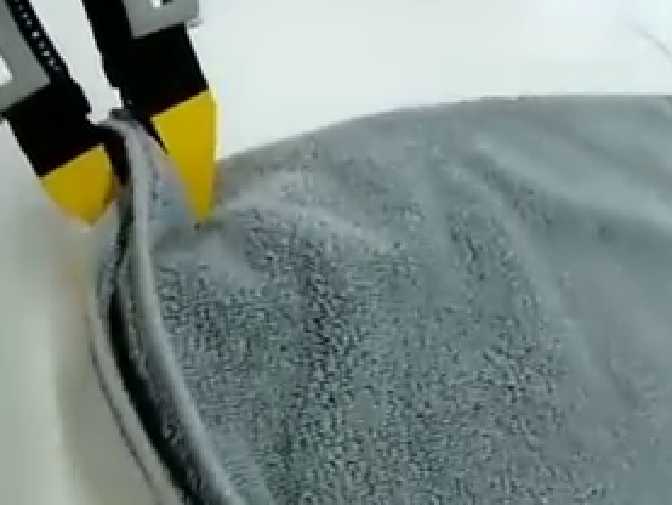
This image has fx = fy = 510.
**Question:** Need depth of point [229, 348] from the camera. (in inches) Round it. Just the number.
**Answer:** 6

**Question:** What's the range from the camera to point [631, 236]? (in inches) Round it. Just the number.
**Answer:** 8

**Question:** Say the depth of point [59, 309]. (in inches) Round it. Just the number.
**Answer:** 6

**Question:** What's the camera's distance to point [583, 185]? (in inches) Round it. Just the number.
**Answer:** 8

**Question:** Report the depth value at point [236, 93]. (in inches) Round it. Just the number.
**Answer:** 9

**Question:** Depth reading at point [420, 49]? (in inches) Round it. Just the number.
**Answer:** 11

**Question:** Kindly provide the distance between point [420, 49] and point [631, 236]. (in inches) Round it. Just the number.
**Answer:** 6

